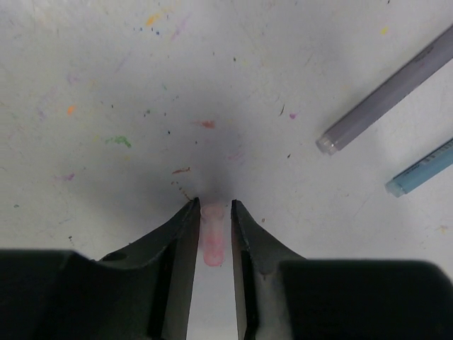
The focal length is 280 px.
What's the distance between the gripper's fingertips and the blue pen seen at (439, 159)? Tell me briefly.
About 14.1 centimetres from the blue pen seen at (439, 159).
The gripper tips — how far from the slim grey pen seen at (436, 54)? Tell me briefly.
roughly 13.0 centimetres
